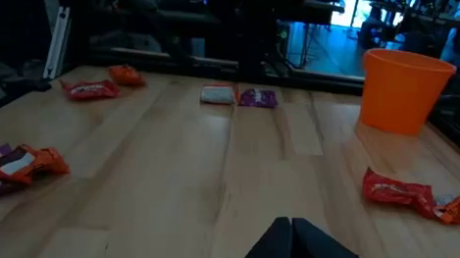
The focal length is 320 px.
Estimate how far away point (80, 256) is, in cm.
25.3
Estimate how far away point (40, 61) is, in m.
0.628
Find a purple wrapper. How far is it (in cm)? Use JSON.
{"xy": [256, 97], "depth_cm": 59.9}
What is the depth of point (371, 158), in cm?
46.3
